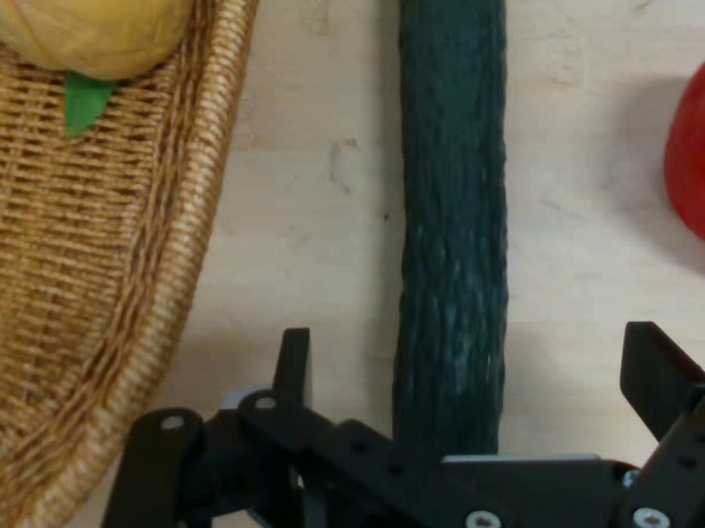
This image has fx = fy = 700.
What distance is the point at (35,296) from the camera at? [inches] Somewhere near 10.0in.
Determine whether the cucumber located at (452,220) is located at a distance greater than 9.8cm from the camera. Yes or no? Yes
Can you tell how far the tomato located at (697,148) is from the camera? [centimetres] Looks like 22.1cm.
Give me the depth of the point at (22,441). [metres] 0.239m.
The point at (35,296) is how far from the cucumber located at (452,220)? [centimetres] About 15.0cm.
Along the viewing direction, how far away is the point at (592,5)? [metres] Roughly 0.276m.
